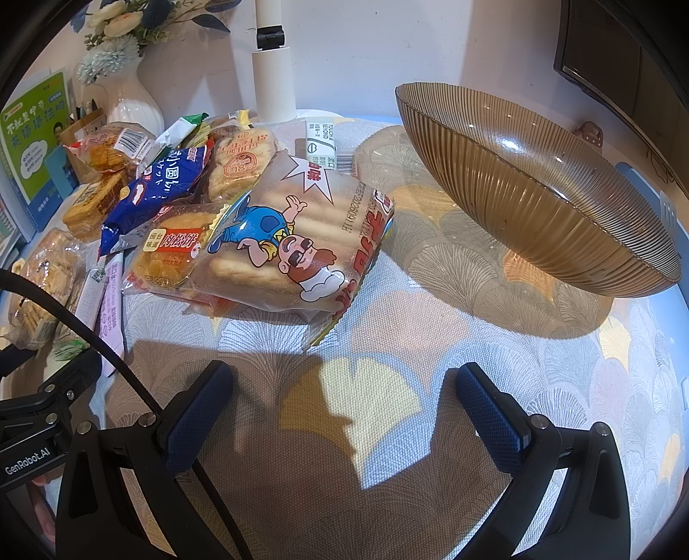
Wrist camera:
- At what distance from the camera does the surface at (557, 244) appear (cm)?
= 7.4
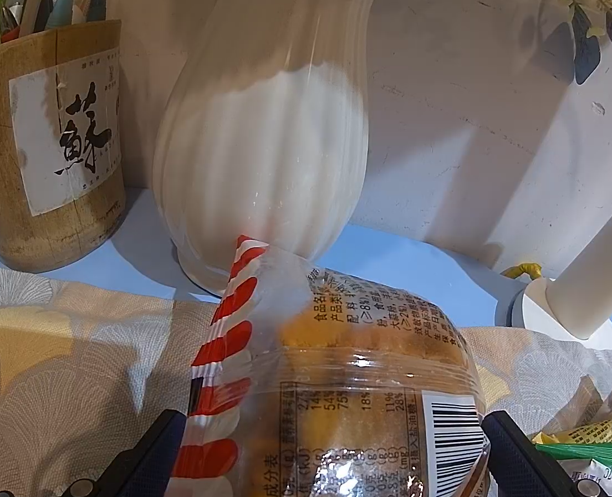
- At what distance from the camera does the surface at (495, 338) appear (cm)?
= 15.3
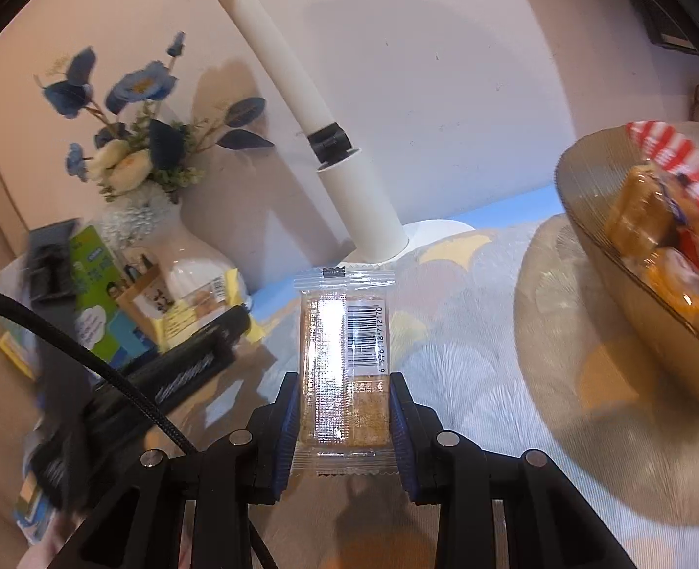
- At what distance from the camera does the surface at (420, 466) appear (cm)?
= 6.8
